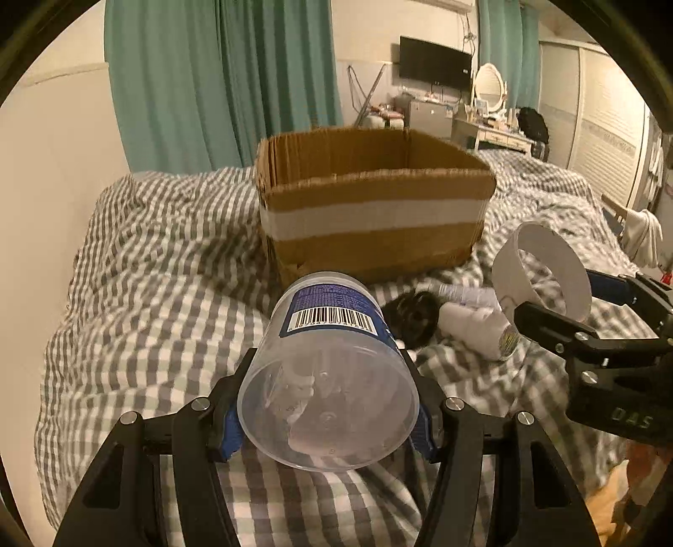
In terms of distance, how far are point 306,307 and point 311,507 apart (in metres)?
0.12

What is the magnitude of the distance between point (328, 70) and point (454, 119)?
47.27 inches

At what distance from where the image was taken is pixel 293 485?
0.386ft

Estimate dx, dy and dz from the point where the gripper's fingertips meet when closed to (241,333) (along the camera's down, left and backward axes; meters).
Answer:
(0.006, 0.077, -0.095)

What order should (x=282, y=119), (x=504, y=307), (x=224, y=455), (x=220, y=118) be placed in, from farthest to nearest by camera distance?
(x=282, y=119) → (x=220, y=118) → (x=504, y=307) → (x=224, y=455)

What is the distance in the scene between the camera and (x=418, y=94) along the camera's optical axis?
165.4cm

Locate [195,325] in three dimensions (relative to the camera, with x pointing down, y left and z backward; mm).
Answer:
(33, 115, -206)

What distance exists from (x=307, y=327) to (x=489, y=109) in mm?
2831

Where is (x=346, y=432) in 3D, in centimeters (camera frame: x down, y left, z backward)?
(5.2, -0.7, -8.3)

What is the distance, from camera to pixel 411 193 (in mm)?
229

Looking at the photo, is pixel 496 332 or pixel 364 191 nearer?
pixel 496 332

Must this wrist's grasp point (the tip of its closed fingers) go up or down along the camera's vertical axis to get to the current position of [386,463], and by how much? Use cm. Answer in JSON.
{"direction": "down", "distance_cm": 8.5}

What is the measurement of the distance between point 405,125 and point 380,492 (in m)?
2.19

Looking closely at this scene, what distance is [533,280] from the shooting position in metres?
0.25

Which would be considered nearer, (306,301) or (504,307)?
(306,301)

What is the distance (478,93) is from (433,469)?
2.79m

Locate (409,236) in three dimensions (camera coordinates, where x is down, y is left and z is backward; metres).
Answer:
(-0.056, -0.089, -0.265)

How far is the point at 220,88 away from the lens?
1.46 meters

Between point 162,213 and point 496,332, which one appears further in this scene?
point 162,213

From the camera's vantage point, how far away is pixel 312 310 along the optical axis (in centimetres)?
9.2

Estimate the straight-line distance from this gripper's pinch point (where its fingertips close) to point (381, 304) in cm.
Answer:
17.4

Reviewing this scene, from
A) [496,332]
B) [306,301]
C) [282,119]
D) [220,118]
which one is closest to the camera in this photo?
[306,301]

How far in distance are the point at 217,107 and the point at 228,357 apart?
201.1 centimetres

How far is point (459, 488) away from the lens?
0.134 ft

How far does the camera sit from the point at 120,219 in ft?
1.22

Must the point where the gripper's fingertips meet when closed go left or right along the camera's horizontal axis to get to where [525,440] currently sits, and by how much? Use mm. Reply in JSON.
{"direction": "right", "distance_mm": 60}

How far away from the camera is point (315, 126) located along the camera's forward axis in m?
1.92
